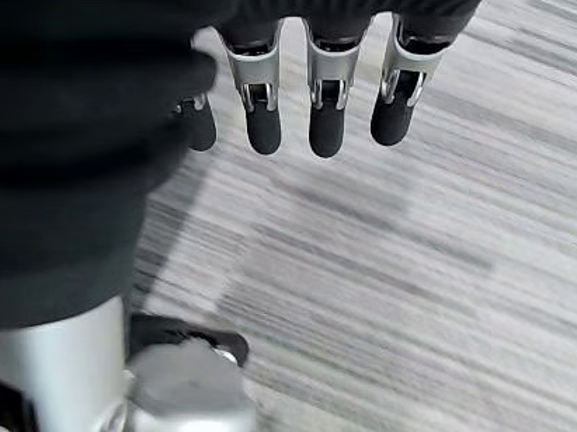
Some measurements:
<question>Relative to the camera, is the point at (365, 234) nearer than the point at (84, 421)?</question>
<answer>No</answer>
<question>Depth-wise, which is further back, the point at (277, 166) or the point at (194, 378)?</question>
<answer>The point at (277, 166)</answer>
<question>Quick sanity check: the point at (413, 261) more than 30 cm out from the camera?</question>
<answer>Yes</answer>
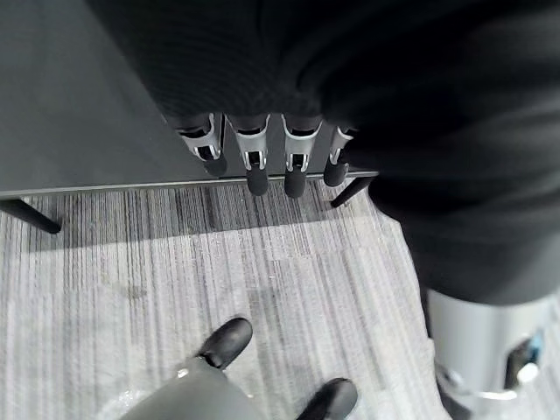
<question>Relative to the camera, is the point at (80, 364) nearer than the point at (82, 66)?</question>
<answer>No</answer>
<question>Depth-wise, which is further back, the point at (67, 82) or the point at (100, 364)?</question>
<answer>The point at (100, 364)</answer>
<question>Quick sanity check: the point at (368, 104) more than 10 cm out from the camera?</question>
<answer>No</answer>
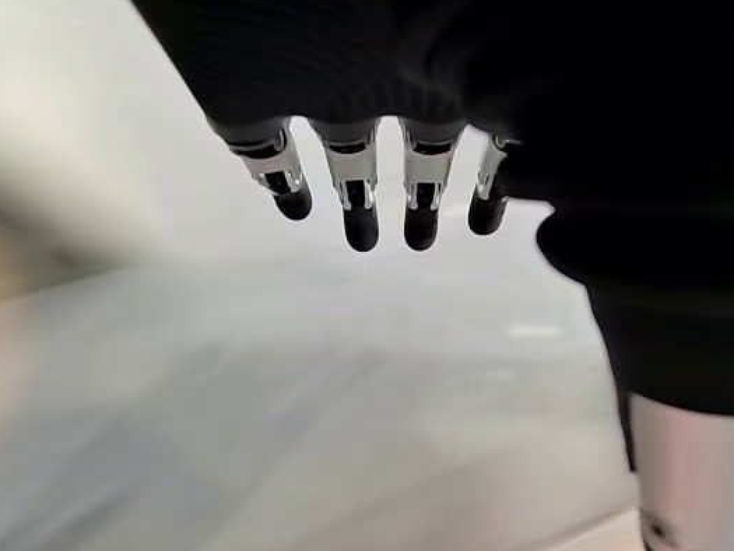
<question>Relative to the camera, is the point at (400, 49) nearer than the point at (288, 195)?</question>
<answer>Yes</answer>
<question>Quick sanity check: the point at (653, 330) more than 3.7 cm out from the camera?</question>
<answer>Yes</answer>
